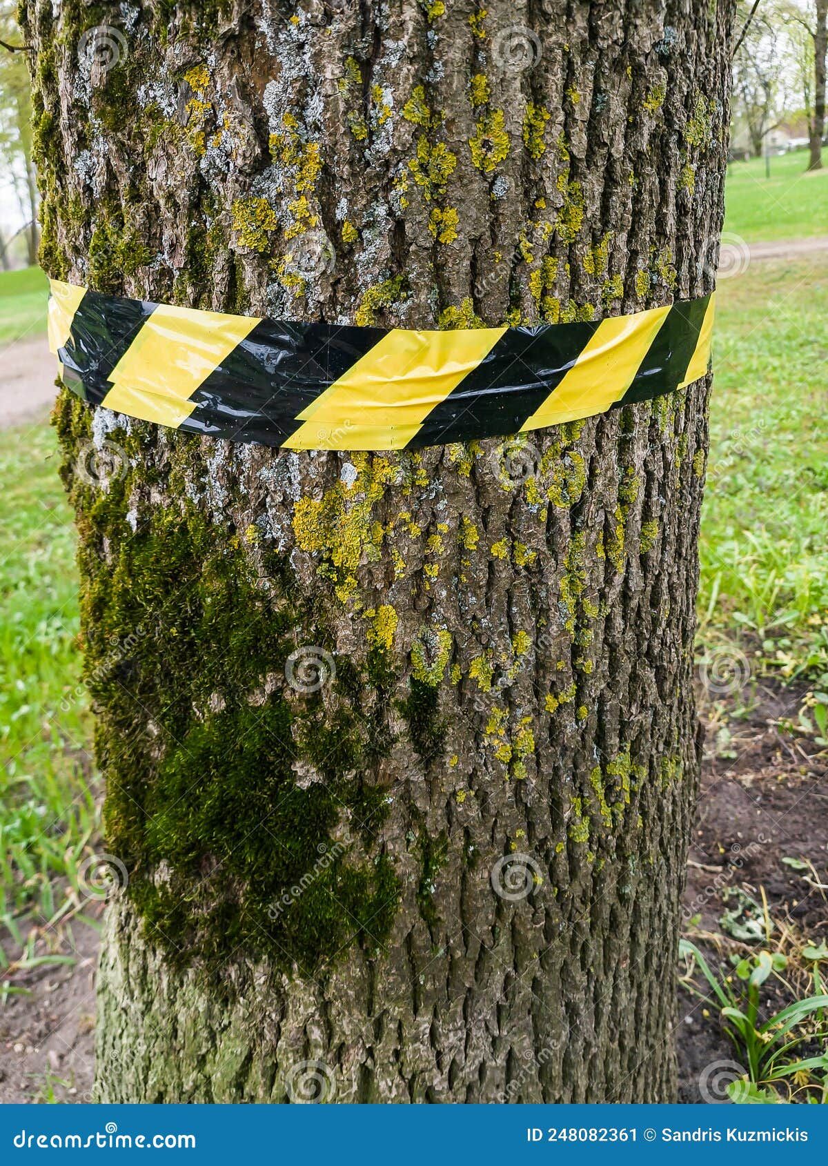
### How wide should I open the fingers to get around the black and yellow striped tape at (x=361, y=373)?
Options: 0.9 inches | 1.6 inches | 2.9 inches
2.9 inches

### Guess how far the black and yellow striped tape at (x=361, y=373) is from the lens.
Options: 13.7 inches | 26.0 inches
26.0 inches

